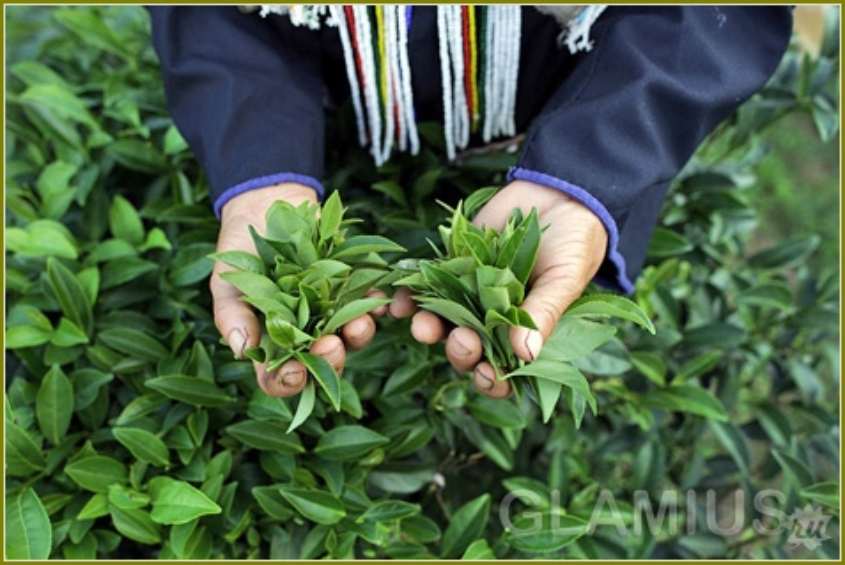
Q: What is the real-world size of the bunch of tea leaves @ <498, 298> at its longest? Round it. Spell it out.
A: six inches
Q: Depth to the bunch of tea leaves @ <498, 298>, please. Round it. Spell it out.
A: thirty-four inches
